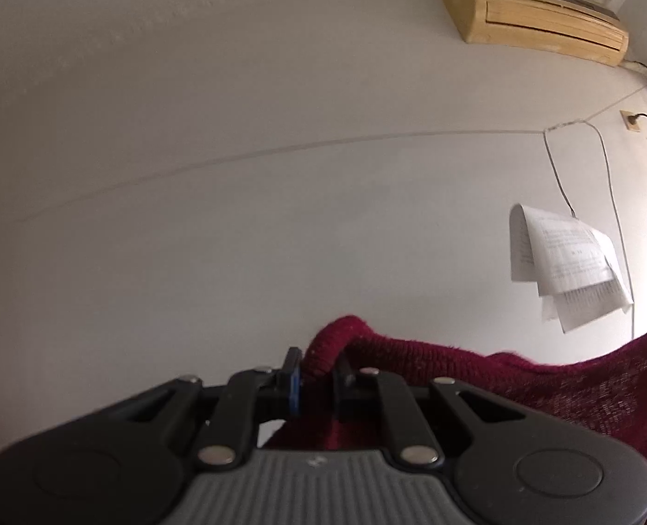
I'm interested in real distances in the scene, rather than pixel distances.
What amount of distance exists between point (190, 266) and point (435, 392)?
2.663 ft

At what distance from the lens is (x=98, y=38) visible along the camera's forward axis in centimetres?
98.8

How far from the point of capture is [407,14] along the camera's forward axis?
3.068ft

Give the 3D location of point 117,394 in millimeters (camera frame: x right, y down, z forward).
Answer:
(-561, 359, 764)

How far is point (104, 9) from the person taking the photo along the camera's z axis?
874 millimetres

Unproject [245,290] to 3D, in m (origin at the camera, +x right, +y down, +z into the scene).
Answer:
(-0.183, 0.065, 0.794)

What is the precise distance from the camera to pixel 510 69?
872 millimetres

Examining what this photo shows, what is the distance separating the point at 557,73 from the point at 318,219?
1.009 meters

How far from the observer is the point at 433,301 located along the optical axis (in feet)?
2.522

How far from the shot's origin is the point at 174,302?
79.8 cm

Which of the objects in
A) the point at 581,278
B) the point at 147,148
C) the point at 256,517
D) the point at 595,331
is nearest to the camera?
the point at 256,517

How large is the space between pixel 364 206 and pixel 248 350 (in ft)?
1.438

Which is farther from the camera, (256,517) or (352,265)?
(352,265)

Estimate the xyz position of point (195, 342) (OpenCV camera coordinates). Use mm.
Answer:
(-312, 195, 779)

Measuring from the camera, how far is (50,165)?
91.9 centimetres

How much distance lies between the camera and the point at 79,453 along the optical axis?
0.048 metres

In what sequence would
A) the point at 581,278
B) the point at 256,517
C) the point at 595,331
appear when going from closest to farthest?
1. the point at 256,517
2. the point at 581,278
3. the point at 595,331

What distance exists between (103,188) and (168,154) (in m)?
0.241

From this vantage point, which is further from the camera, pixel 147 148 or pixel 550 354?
pixel 147 148

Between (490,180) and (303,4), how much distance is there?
34.76 inches

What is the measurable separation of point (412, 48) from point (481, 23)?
0.263 m

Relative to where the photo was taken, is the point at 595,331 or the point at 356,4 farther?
the point at 356,4

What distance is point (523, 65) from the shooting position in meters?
0.873
